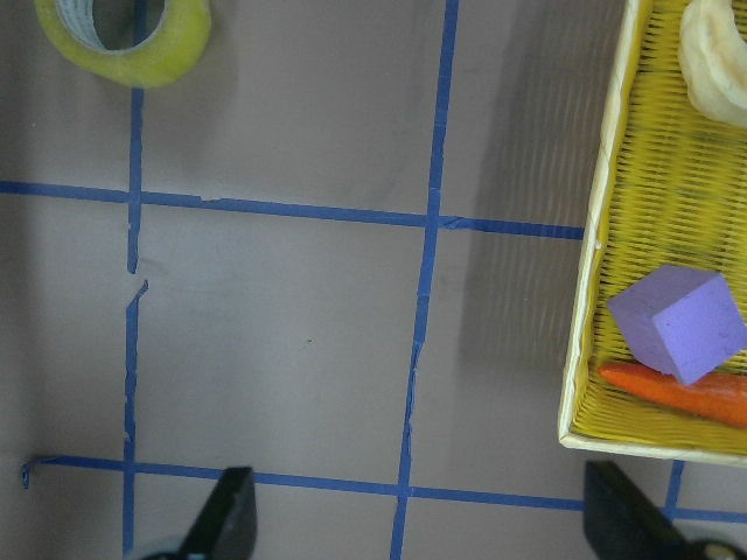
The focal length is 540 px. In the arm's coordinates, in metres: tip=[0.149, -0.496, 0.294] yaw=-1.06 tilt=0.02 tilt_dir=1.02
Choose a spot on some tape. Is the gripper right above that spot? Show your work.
Tape: pixel (165, 57)
Going straight down, the gripper lands at: (396, 319)
Gap right in the picture ≈ -0.161 m
Gap up in the picture ≈ 0.201 m
Picture right, in the arm's axes = (cos(yaw), sin(yaw)) = (cos(-1.06), sin(-1.06)) = (0.489, -0.872)
Picture up, in the arm's axes = (-sin(yaw), cos(yaw)) = (0.872, 0.489)
Move = gap right × picture right + gap up × picture up = -0.161 × (0.489, -0.872) + 0.201 × (0.872, 0.489) = (0.097, 0.239) m
Goal = tip + move = (0.149, -0.496) + (0.097, 0.239) = (0.246, -0.257) m
Distance to move = √(0.097² + 0.239²) = 0.258 m
Lined up (within 0.02 m)? 0.258 ≥ 0.02, so no
